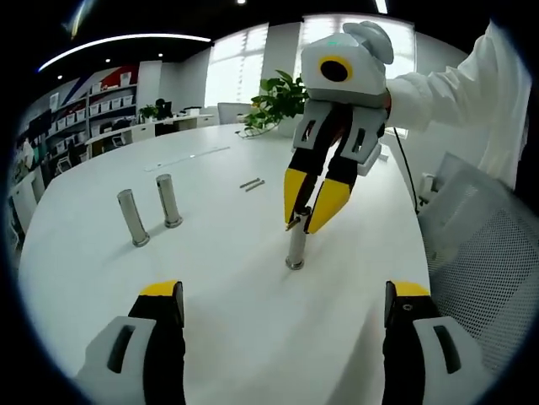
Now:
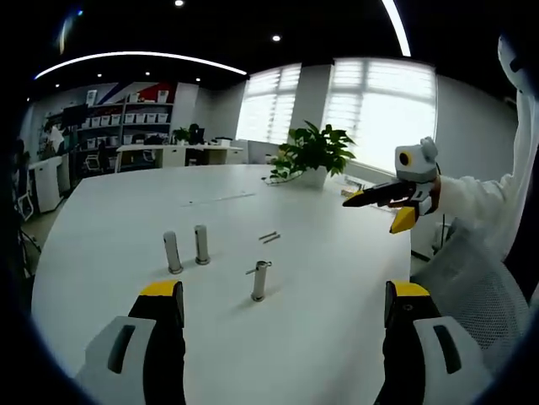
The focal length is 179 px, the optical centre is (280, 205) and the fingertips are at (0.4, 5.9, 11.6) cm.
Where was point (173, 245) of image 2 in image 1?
[131, 209]
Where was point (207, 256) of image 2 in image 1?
[178, 215]
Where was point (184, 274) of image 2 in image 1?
[151, 243]
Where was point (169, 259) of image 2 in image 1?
[130, 226]
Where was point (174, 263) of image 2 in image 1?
[138, 232]
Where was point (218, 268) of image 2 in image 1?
[193, 227]
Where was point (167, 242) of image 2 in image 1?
[122, 205]
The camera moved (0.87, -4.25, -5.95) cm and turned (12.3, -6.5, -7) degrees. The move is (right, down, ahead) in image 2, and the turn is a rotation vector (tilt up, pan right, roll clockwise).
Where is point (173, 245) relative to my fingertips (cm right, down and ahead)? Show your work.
In image 1: (131, 209)
Lens distortion: too large to triangulate
Depth ≈ 21.8 cm
Right of the camera ≈ -15.5 cm
Down from the camera ≈ 5.7 cm
From the fingertips = (right, down, depth) - fingertips = (-15.5, 5.7, 21.8) - (0.4, 5.9, 11.6) = (-15.9, -0.2, 10.2) cm
Between the fingers? no
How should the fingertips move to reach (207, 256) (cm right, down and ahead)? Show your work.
In image 1: (178, 215)
Lens distortion: too large to triangulate
Depth ≈ 27.4 cm
Right of the camera ≈ -12.4 cm
Down from the camera ≈ 8.4 cm
From the fingertips = (right, down, depth) - fingertips = (-12.4, 8.4, 27.4) - (0.4, 5.9, 11.6) = (-12.8, 2.5, 15.8) cm
Between the fingers? no
